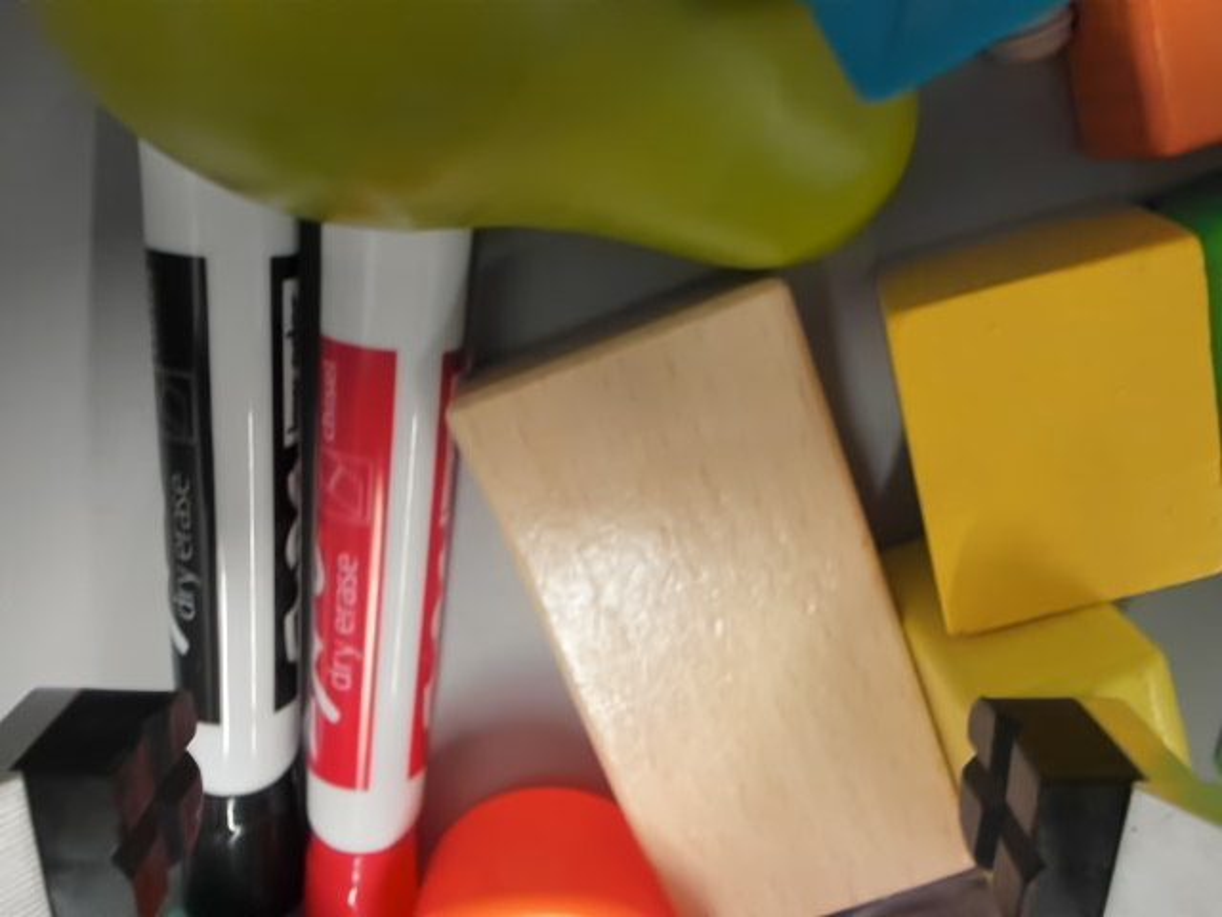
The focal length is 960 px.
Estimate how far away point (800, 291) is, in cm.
13.6
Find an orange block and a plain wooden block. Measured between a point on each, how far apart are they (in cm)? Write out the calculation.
Orange block: pixel (1142, 56), depth ≈ 10.8 cm
Plain wooden block: pixel (659, 469), depth ≈ 12.1 cm
Difference across the image ≈ 7.1 cm
Depth difference = 12.1 − 10.8 = 1.3 cm
Total distance = √(difference across the image² + depth difference²) = √(7.1² + 1.3²) = 7.2 cm
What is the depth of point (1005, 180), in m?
0.13
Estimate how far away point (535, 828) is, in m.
0.14
